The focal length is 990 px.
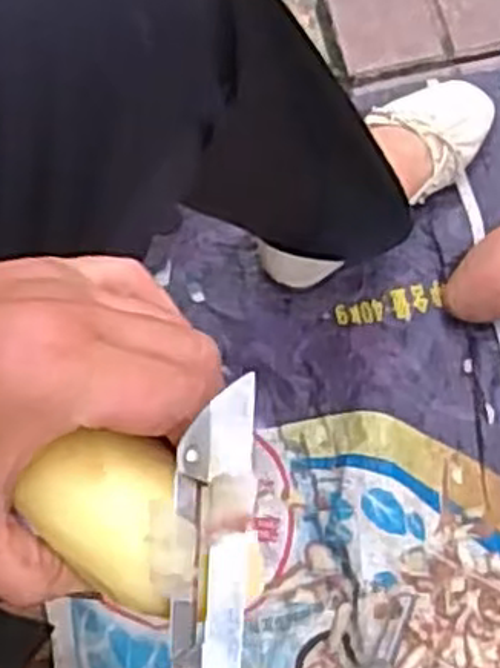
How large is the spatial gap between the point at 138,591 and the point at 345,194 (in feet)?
1.429

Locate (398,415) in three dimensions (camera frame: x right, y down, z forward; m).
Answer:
(0.119, 0.066, 0.783)

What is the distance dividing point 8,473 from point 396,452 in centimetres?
50.4

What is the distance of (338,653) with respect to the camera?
726 mm

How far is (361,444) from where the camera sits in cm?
76.8

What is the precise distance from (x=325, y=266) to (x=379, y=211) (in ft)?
0.384

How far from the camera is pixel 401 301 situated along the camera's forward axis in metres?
0.823

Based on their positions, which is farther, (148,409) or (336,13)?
(336,13)

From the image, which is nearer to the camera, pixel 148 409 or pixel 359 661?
pixel 148 409

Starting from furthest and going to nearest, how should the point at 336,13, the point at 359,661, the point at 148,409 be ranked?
1. the point at 336,13
2. the point at 359,661
3. the point at 148,409

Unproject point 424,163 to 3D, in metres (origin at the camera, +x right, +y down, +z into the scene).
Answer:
(0.144, -0.140, 0.815)

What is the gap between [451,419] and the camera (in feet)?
2.583

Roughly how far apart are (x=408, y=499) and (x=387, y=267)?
0.662 ft

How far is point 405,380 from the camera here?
78.9 centimetres

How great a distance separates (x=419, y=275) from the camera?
2.713 ft

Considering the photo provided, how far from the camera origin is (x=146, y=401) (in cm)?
29.3

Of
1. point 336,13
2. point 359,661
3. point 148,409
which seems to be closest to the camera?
point 148,409

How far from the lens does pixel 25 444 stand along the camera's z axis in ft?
0.956

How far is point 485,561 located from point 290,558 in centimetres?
15.1

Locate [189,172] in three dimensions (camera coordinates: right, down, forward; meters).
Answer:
(-0.029, -0.079, 0.500)

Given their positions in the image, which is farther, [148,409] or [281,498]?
[281,498]

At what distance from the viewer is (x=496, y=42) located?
0.901 m

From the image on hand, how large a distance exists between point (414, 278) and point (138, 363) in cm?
55.5
